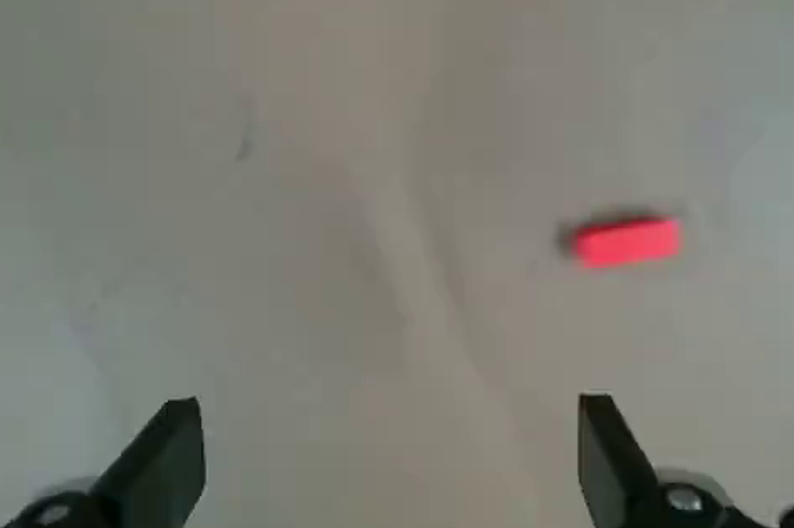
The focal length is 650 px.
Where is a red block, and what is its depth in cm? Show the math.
Position in the image: (643, 240)
Edges: (573, 250), (681, 234)
Span in the image = √((681 - 573)² + (250 - 234)²) = 109 px
True span ≈ 3.5 cm
Distance from the camera = focal length × true span / span in the image = 650 × 3.5 / 109 = 20.9 cm
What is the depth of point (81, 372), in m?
0.233
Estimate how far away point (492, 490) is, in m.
0.234
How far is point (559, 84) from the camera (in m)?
0.220
